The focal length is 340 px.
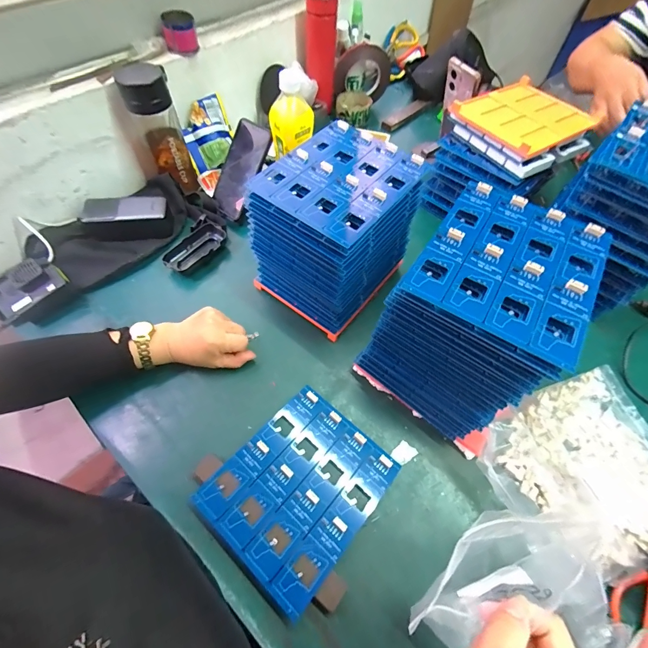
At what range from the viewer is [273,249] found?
0.473m

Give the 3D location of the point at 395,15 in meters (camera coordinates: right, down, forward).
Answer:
(0.205, -0.880, 0.961)

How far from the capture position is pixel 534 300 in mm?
317

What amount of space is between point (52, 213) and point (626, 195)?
880 millimetres

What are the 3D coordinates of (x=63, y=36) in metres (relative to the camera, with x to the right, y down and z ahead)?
(-0.386, -0.426, 0.499)

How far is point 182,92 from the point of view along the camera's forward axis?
0.615m

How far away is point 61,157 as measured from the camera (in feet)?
1.806

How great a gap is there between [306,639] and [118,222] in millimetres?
637

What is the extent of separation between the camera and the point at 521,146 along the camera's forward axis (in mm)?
508

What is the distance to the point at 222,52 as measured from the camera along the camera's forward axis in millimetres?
619

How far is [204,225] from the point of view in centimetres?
60.5

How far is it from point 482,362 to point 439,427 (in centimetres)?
13.7

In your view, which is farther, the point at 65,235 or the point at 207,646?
the point at 65,235

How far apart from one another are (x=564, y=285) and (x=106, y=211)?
66.7 cm

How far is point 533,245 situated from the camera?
13.98 inches

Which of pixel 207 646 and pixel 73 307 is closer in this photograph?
pixel 207 646

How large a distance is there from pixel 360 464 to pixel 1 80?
29.20 inches

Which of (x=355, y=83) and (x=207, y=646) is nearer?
(x=207, y=646)

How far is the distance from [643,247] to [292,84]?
54.0cm

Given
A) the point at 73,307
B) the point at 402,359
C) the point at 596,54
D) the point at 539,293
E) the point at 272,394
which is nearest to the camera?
the point at 539,293

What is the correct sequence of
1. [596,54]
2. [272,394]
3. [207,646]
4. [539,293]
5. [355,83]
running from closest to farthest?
[207,646]
[539,293]
[272,394]
[596,54]
[355,83]

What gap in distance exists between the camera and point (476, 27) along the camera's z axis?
137.3 cm

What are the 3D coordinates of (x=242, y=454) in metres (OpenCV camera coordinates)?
(-0.099, 0.158, 0.406)
